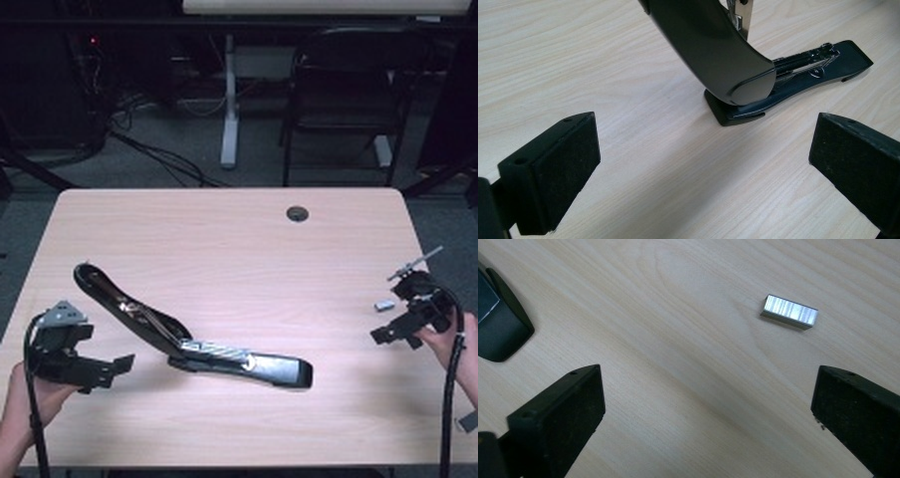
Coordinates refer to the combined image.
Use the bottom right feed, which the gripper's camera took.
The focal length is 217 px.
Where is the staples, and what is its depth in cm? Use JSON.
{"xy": [791, 311], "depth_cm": 14.3}
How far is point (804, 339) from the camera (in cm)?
15.1
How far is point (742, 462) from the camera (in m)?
0.150
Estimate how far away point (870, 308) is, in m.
0.148
